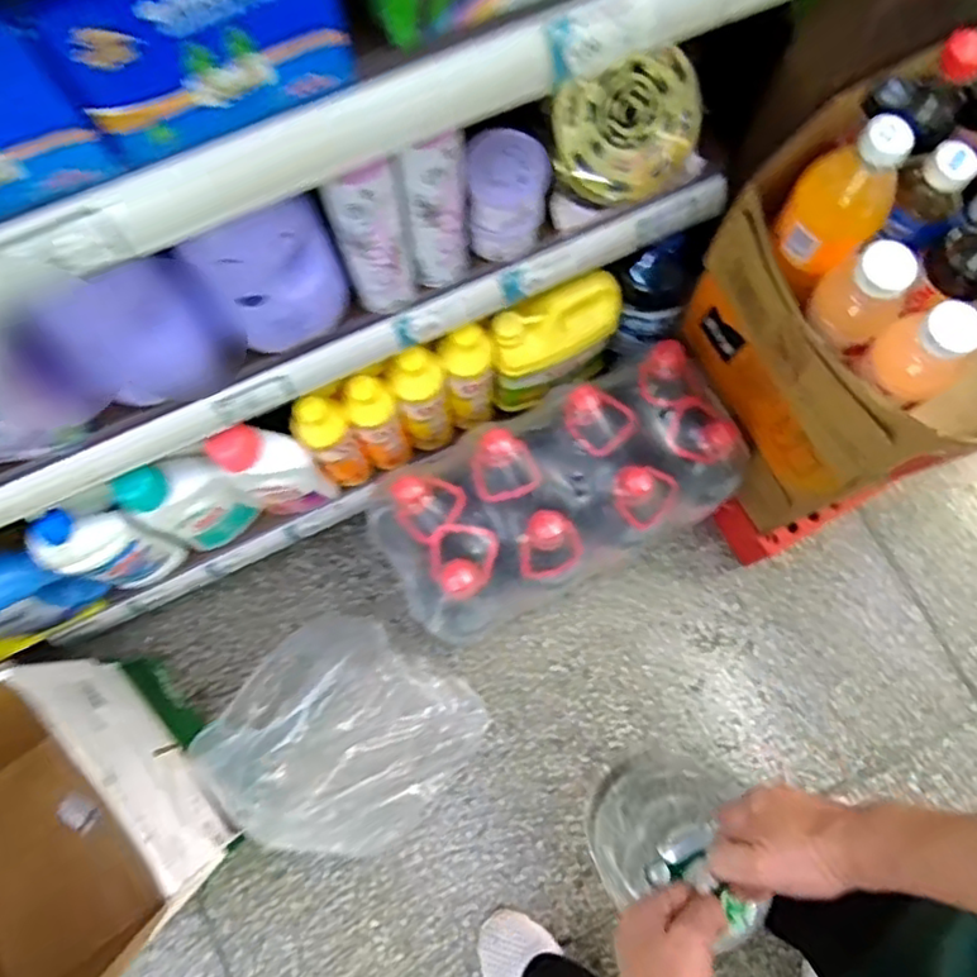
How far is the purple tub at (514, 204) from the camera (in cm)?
65.0
